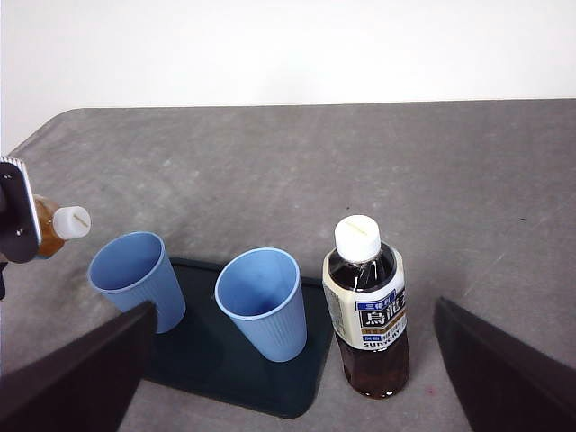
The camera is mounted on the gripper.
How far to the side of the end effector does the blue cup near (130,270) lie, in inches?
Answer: Maybe 7.6 inches to the left.
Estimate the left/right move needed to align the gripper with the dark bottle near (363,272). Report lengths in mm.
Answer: That's 47 millimeters to the right.
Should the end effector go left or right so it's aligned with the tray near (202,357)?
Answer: Left, as far as I can tell.
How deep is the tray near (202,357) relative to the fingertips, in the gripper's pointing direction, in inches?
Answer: Around 10.3 inches forward.
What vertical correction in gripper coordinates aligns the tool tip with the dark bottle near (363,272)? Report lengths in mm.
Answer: Move 68 millimeters down.
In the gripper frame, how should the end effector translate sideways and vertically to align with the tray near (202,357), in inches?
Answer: It's 4.1 inches to the left and 9.5 inches down in the gripper's frame.
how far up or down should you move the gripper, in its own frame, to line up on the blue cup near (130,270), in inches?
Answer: You'd move 6.4 inches down.
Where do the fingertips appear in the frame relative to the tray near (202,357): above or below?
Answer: The fingertips appear above the tray near (202,357) in the frame.
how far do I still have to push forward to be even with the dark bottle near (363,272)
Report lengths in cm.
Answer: Around 14.6 centimeters forward.
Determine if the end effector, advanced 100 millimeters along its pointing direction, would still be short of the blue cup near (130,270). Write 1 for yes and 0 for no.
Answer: 1
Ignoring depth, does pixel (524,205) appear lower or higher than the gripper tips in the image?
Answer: Pixel (524,205) is higher in the image.
